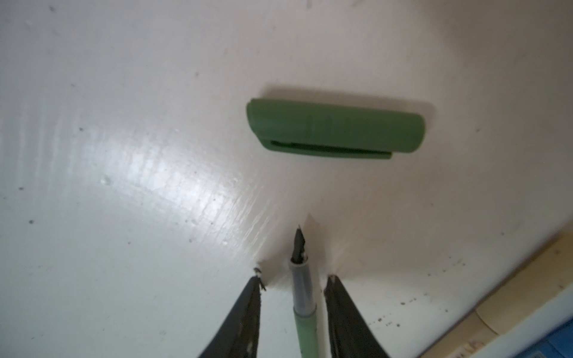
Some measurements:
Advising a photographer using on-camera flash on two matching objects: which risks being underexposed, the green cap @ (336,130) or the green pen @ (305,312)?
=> the green pen
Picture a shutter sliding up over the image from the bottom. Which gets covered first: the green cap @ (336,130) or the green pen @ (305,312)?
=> the green pen
